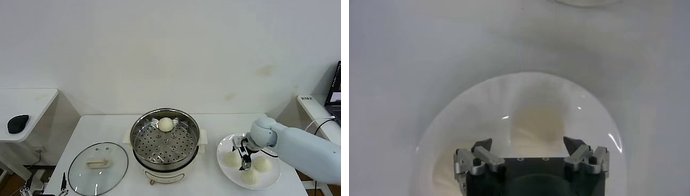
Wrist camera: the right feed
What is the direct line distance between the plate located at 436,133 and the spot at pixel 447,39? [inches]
Approximately 5.0 inches.
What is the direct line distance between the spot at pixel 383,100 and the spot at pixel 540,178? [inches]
Approximately 8.9 inches.
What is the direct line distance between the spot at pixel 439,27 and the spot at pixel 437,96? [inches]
Approximately 3.7 inches.
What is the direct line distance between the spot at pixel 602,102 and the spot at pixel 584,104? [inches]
Approximately 2.0 inches.
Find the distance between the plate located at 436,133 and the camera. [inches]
Estimated at 8.7 inches.
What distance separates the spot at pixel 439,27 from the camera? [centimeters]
Its depth is about 23.8 centimeters.
